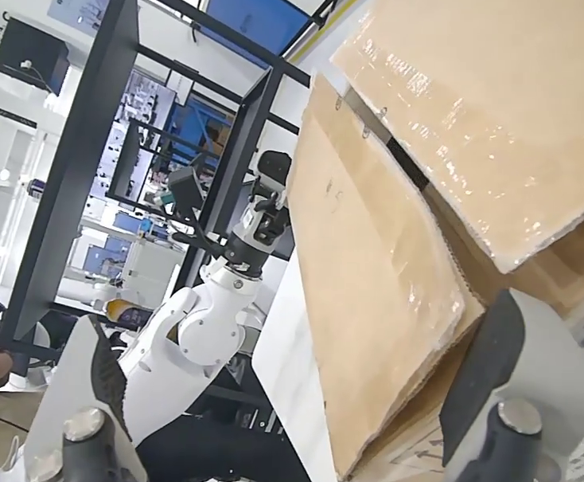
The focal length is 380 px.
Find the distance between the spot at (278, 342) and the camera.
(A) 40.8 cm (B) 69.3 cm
(B)
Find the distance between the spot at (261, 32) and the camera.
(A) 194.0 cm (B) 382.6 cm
(B)
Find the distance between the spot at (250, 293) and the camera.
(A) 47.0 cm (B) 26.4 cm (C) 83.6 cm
(A)
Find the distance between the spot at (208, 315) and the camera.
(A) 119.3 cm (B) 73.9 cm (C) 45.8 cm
(C)
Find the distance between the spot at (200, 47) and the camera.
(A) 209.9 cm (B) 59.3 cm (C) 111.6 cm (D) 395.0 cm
(D)
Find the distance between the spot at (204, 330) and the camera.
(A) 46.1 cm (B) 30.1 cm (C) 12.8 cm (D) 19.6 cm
(A)
